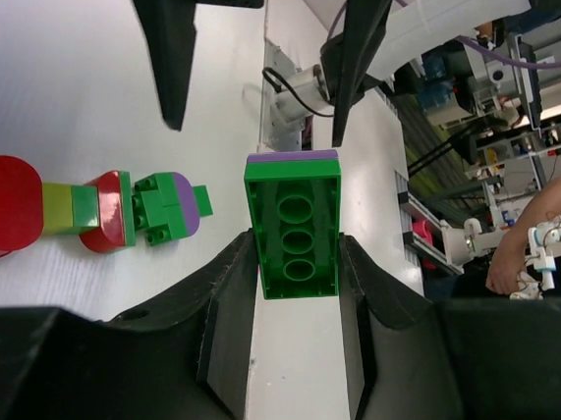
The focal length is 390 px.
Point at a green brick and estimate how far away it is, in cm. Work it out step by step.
Pixel: (85, 204)
Edges: (85, 186), (86, 230)
Size in the image = sqrt((86 - 85)**2 + (230 - 186)**2) = 44 px
Real size ~ 3.3 cm
Depth = focal length * real size / size in the image = 390 * 3.3 / 44 = 29.2 cm
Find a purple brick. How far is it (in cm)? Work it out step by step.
Pixel: (184, 187)
Edges: (181, 175), (195, 232)
Size in the image = sqrt((195 - 181)**2 + (232 - 175)**2) = 59 px
Real size ~ 5.6 cm
Depth = focal length * real size / size in the image = 390 * 5.6 / 59 = 37.0 cm
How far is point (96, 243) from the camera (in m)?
0.301
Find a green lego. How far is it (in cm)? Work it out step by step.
Pixel: (295, 194)
Edges: (255, 231), (338, 227)
Size in the image = sqrt((338 - 255)**2 + (231 - 227)**2) = 83 px
Real size ~ 3.0 cm
Depth = focal length * real size / size in the image = 390 * 3.0 / 83 = 14.1 cm
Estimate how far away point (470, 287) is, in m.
1.049
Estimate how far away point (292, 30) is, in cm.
70.7
